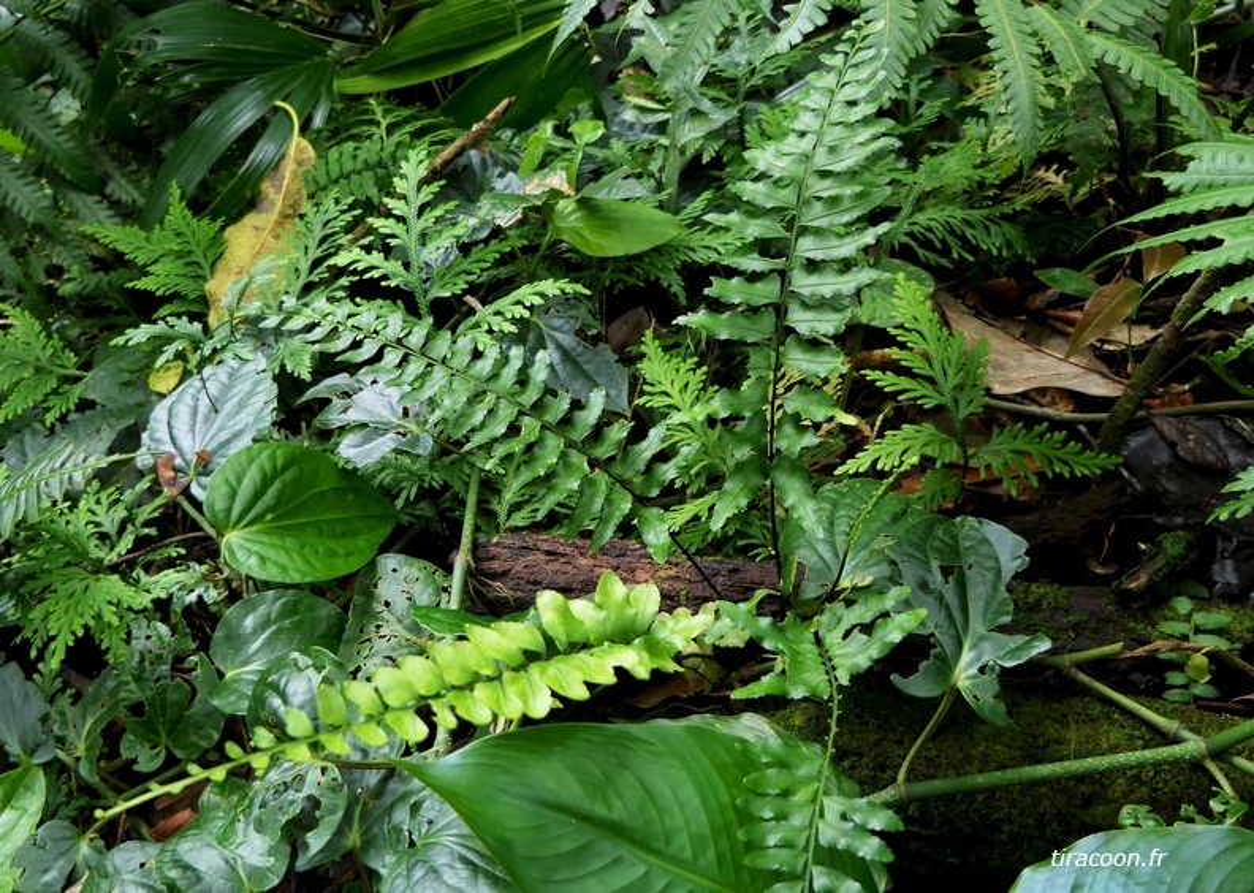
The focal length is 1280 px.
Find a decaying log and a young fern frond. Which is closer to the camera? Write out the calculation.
Decaying log: at (583, 572), depth ≈ 99.7 cm
Young fern frond: at (499, 670), depth ≈ 77.0 cm
Compare the depths: 77.0 < 99.7
Answer: young fern frond
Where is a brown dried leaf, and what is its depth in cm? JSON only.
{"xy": [1026, 360], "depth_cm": 114.9}
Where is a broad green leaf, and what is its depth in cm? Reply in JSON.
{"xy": [965, 607], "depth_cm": 89.5}
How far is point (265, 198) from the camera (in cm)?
127.6
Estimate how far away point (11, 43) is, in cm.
133.9
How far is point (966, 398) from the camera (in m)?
0.96
